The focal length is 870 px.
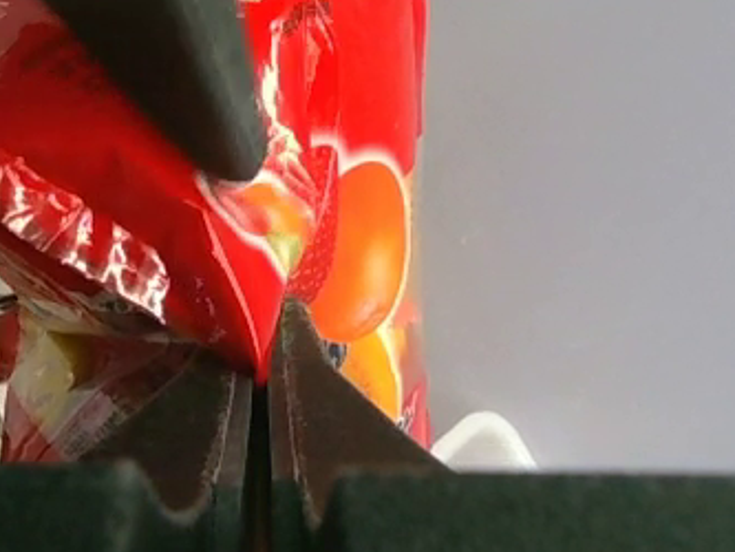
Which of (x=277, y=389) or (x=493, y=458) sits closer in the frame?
(x=277, y=389)

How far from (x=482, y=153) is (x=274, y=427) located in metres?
0.50

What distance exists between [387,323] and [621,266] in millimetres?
399

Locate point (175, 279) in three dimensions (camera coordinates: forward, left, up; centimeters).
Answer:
(10.8, 2.4, 0.0)

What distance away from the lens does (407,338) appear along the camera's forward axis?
7.50 inches

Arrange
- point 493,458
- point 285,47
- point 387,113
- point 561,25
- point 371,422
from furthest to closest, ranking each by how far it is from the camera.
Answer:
point 493,458 > point 561,25 > point 387,113 > point 285,47 > point 371,422

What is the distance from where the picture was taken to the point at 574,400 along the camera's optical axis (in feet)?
1.97

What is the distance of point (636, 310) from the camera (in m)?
0.55

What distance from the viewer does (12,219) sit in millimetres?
101

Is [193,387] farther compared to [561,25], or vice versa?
[561,25]

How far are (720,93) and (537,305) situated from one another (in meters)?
0.18

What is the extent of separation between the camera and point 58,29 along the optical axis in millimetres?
111

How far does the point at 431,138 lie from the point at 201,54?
513mm

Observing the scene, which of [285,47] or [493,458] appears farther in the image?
[493,458]

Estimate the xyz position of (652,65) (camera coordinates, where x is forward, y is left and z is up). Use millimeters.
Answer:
(495, -158, 118)

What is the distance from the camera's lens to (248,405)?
99 millimetres

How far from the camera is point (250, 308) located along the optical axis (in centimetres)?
11.0

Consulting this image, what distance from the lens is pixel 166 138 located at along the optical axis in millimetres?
108

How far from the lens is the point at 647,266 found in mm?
539

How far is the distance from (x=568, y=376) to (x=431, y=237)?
13.1cm

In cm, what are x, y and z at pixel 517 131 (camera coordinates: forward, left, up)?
(55.8, -9.4, 9.2)

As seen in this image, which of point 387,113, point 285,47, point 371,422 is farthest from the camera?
point 387,113

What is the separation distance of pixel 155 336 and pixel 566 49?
447 mm
